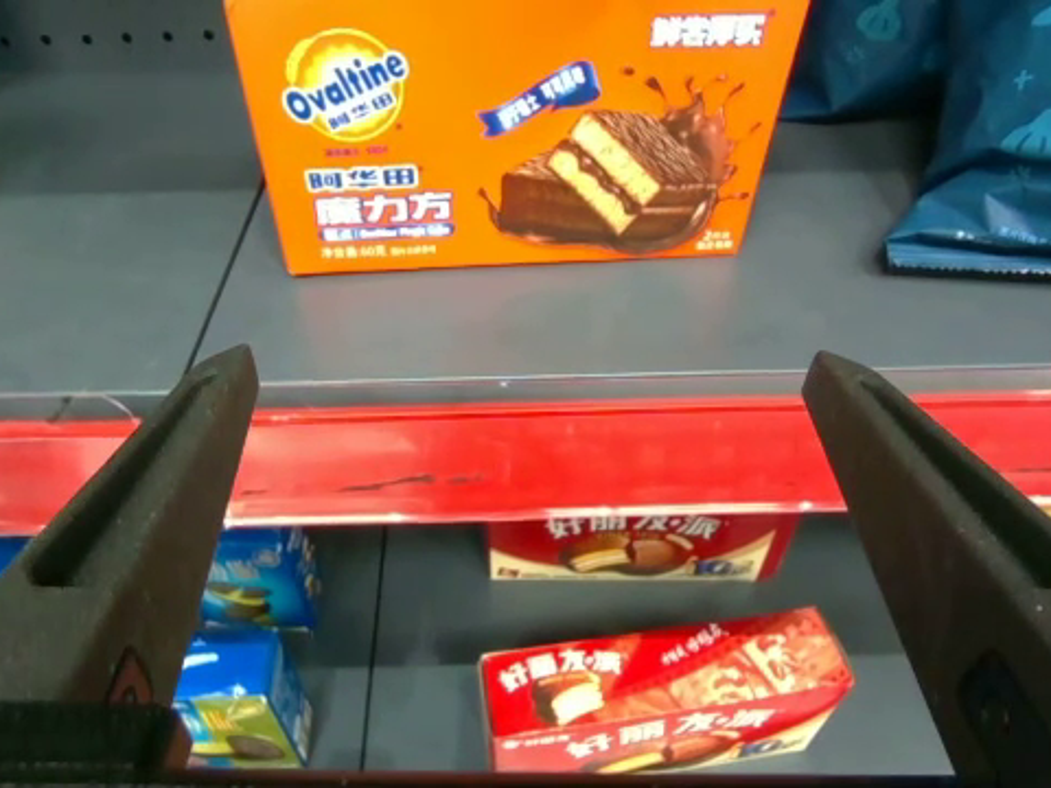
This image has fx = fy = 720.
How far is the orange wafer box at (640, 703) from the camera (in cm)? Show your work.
Physical span: about 24.8 cm
Opposite edges: (489, 725), (851, 674)
Span in pixels = sqrt((851 - 489)^2 + (725 - 674)^2) = 366 px
Distance = focal length * physical span / span in pixels = 720 * 24.8 / 366 = 48.8 cm
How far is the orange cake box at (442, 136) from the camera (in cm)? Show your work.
Physical span: about 17.6 cm
Opposite edges: (257, 136), (769, 136)
Span in pixels = 769 - 257 = 512 px
Distance = focal length * physical span / span in pixels = 720 * 17.6 / 512 = 24.8 cm
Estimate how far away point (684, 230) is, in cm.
27.3
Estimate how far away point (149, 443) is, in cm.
9.4
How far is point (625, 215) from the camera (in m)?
0.267
